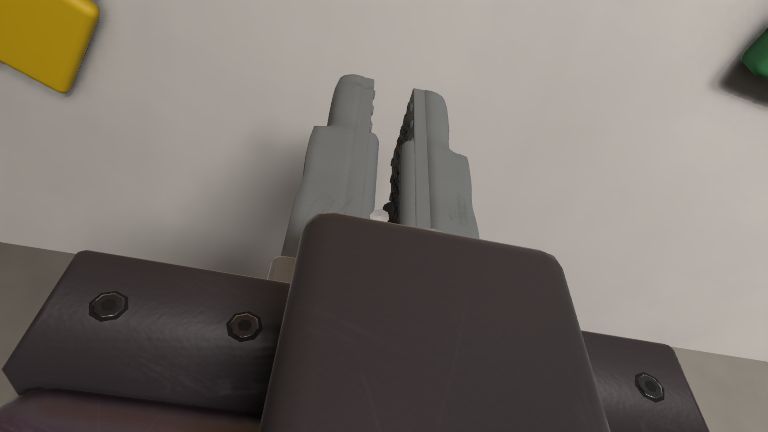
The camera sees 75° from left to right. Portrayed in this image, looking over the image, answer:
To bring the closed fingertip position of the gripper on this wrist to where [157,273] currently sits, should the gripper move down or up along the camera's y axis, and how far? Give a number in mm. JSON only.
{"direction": "down", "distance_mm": 38}

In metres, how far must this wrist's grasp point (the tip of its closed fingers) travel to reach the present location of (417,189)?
0.049

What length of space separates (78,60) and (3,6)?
30 millimetres

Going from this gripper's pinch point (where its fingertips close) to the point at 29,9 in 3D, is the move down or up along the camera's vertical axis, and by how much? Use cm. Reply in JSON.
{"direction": "up", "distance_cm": 5.1}

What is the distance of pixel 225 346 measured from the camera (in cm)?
6.5

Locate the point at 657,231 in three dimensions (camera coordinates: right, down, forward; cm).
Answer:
(15.4, 0.9, 28.1)

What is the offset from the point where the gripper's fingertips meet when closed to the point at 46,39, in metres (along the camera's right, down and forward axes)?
(-0.137, -0.042, 0.046)

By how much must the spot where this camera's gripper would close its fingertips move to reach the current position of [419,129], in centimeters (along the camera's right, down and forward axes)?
(0.9, 0.7, -2.4)

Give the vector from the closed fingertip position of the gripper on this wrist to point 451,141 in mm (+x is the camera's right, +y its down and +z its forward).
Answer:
(33, -7, 86)

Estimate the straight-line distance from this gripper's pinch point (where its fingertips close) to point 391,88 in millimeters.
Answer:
72

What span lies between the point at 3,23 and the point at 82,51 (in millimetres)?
28

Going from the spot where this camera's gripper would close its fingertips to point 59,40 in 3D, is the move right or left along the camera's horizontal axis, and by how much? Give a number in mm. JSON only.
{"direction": "left", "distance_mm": 131}

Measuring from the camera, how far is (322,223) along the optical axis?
0.181ft

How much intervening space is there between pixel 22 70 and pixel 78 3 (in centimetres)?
4.6

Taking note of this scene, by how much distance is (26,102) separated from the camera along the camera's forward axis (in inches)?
9.17

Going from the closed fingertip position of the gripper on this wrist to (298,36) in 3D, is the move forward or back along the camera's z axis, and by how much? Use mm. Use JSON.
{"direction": "forward", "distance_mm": 50}

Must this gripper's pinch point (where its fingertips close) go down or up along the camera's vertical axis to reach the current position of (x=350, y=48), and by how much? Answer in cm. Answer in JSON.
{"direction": "up", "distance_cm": 4.1}

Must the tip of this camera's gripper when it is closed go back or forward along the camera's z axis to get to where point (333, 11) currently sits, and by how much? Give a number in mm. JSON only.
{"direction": "forward", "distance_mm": 42}

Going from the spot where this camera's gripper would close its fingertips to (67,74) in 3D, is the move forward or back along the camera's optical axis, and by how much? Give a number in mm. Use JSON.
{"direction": "forward", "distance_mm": 58}

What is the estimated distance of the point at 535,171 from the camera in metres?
0.253
